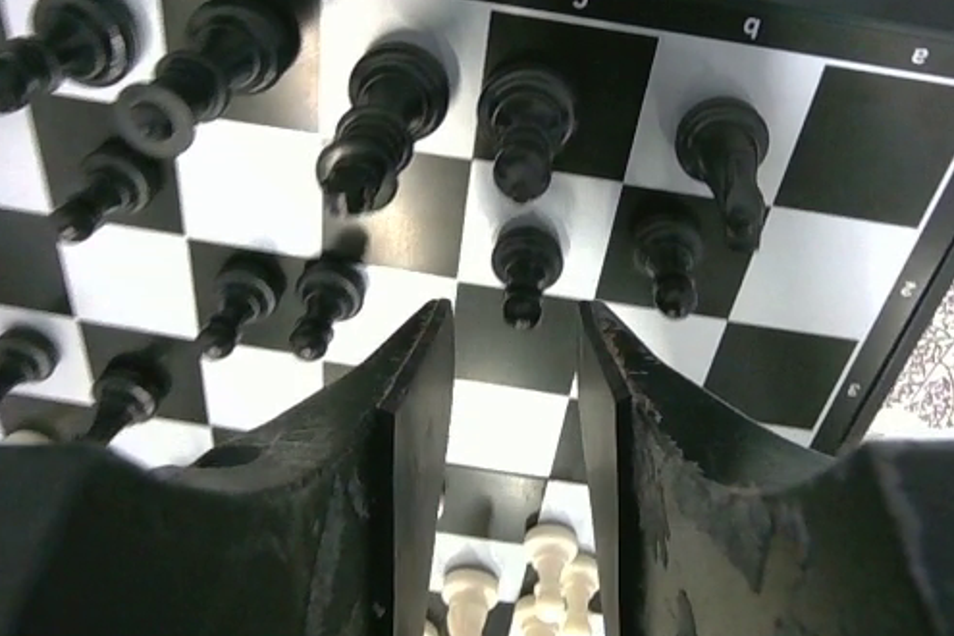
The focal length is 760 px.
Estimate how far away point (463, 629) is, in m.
0.223
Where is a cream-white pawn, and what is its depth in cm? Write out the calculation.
Position in the image: (552, 544)
Endpoints: (551, 525), (551, 621)
Apparent size = 621 - 525 = 96 px
Physical size ≈ 2.5 cm
Depth = focal length · physical size / apparent size = 760 · 2.5 / 96 = 19.8 cm
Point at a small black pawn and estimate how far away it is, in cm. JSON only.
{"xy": [24, 353], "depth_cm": 18.8}
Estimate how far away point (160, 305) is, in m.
0.184
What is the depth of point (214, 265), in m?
0.176
